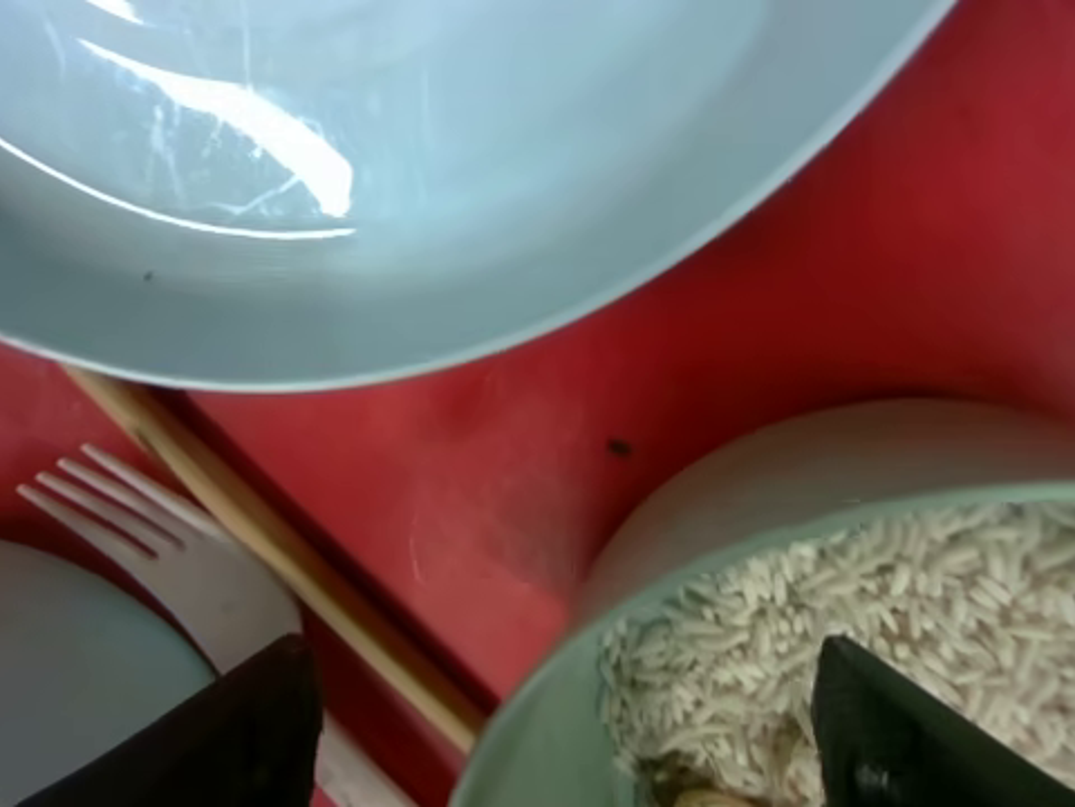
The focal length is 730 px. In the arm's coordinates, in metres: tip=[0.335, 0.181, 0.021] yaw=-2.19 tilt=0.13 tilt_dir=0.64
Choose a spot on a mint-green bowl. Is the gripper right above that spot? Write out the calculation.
Mint-green bowl: pixel (753, 505)
Spot straight below the gripper: (585, 556)
Error right in the picture ≈ 0.021 m
Error up in the picture ≈ 0.026 m
Picture right, in the arm's axes = (cos(yaw), sin(yaw)) = (cos(-2.19), sin(-2.19)) = (-0.580, -0.814)
Picture up, in the arm's axes = (-sin(yaw), cos(yaw)) = (0.814, -0.580)
Move = error right * picture right + error up * picture up = 0.021 * (-0.580, -0.814) + 0.026 * (0.814, -0.580) = (0.009, -0.032) m
Goal = tip + move = (0.335, 0.181) + (0.009, -0.032) = (0.344, 0.149) m
Length of the move = sqrt(0.009^2 + (-0.032)^2) = 0.033 m
Lined up (within 0.02 m)? 0.033 >= 0.02, so no
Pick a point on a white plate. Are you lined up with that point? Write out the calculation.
White plate: pixel (307, 158)
Spot straight below the gripper: (585, 556)
Error right in the picture ≈ -0.039 m
Error up in the picture ≈ 0.061 m
Picture right, in the arm's axes = (cos(yaw), sin(yaw)) = (cos(-2.19), sin(-2.19)) = (-0.580, -0.814)
Picture up, in the arm's axes = (-sin(yaw), cos(yaw)) = (0.814, -0.580)
Move = error right * picture right + error up * picture up = -0.039 * (-0.580, -0.814) + 0.061 * (0.814, -0.580) = (0.072, -0.004) m
Goal = tip + move = (0.335, 0.181) + (0.072, -0.004) = (0.407, 0.177) m
Length of the move = sqrt(0.072^2 + (-0.004)^2) = 0.072 m
Lined up (within 0.02 m)? 0.072 >= 0.02, so no
